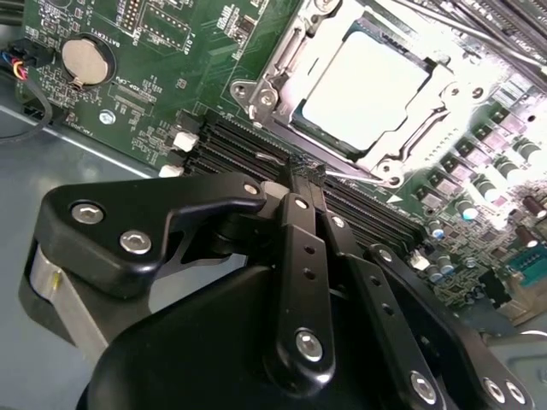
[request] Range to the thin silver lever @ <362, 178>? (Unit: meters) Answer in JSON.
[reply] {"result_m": 0.181}
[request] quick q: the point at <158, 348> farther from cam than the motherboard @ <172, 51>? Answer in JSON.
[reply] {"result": false}
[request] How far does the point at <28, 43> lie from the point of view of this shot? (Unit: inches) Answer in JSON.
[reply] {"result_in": 5.8}
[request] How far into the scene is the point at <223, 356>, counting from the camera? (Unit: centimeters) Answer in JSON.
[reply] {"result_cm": 6.1}
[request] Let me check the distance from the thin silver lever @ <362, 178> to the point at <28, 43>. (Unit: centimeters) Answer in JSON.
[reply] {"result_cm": 16.9}
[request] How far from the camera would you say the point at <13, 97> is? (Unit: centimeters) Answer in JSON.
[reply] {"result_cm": 16.6}
